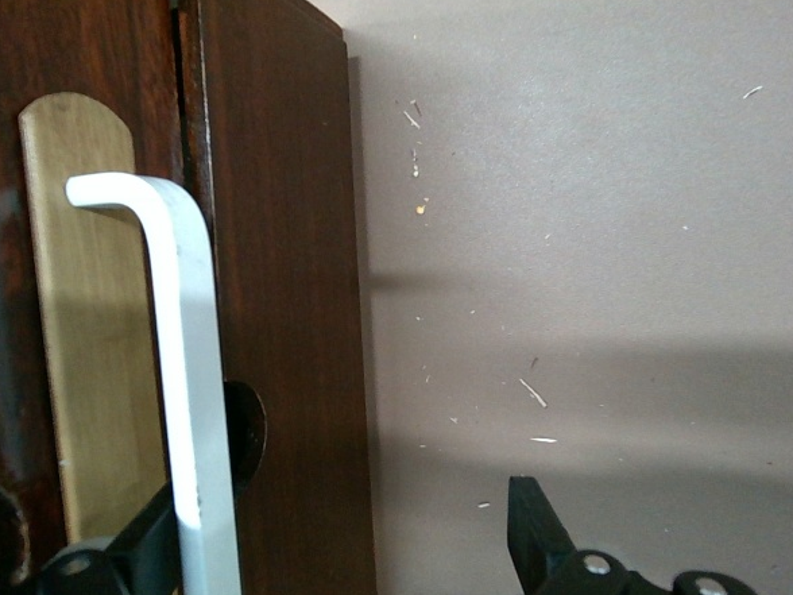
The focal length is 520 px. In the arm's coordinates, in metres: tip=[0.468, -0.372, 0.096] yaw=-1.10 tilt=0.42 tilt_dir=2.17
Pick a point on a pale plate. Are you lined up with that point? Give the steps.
Pale plate: at (85, 369)
Where the gripper would land: (450, 391)
Error right in the image: about -0.047 m
Error up in the image: about 0.050 m
Image right, in the arm's axes = (cos(yaw), sin(yaw)) = (cos(-1.10), sin(-1.10)) = (0.454, -0.891)
Image up, in the arm's axes = (-sin(yaw), cos(yaw)) = (0.891, 0.454)
Move = error right * image right + error up * image up = -0.047 * (0.454, -0.891) + 0.050 * (0.891, 0.454) = (0.023, 0.065) m
Goal = tip + move = (0.468, -0.372) + (0.023, 0.065) = (0.491, -0.307) m
Distance to move = sqrt(0.023^2 + 0.065^2) = 0.069 m
Lined up (within 0.02 m)? 0.069 >= 0.02, so no
